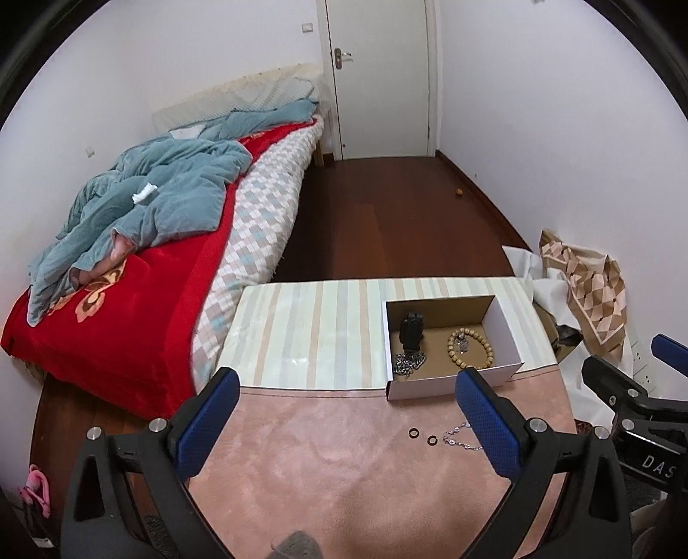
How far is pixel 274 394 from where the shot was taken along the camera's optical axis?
13.70 inches

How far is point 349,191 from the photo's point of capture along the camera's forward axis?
66.38 inches

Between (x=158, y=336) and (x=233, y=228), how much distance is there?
0.336 meters

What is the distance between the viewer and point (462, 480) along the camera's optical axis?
9.54 inches

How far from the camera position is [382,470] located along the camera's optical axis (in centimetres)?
26.7

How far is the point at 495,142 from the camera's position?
3.778 ft

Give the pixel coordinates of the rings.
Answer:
(414, 432)

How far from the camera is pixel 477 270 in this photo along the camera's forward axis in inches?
43.69

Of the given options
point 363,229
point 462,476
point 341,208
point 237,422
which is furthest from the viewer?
point 341,208

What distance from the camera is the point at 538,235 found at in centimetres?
98.0

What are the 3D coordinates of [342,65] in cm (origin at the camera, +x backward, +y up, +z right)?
(-148.9, 176.3, -2.5)

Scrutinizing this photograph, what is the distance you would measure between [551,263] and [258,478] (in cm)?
104.1

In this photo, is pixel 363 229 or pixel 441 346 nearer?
pixel 441 346

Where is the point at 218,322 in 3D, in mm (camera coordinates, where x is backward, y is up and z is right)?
(-415, -52, -218)

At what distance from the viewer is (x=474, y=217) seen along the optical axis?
1.407 meters

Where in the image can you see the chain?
[451,441]

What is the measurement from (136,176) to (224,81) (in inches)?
57.37

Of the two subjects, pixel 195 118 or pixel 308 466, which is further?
pixel 195 118

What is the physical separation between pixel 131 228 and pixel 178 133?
66.29 inches
